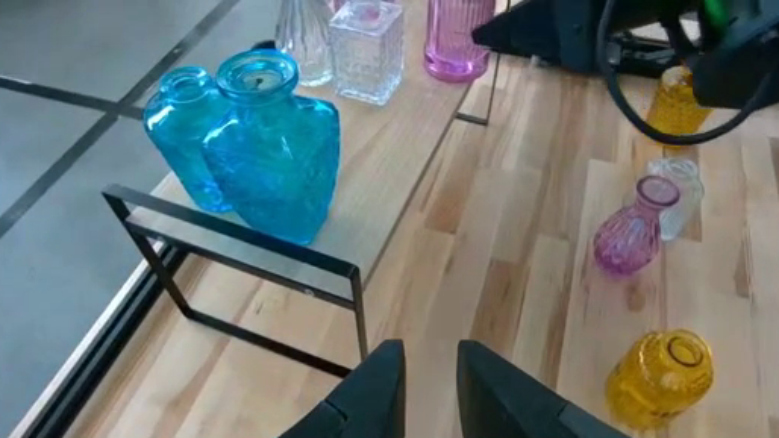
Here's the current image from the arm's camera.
Suppose a straight sweep across the picture passes the tall pink vase near (455,58) and then the big teal vase near (270,146). Does it end on the left or right side? -> left
Moving the big teal vase near (270,146) away from the photo's centre by pushing: which side is the pusher on, left or right? -> right
Sliding the tall pink vase near (455,58) straight sideways in the image until it meets the slim pink vase near (626,243), which direction would it travel: right or left? -> right
To measure how far the slim pink vase near (626,243) is from the gripper, holding the tape's zero end at the gripper, which way would the tape run as seen from the camera, left or right? -> right
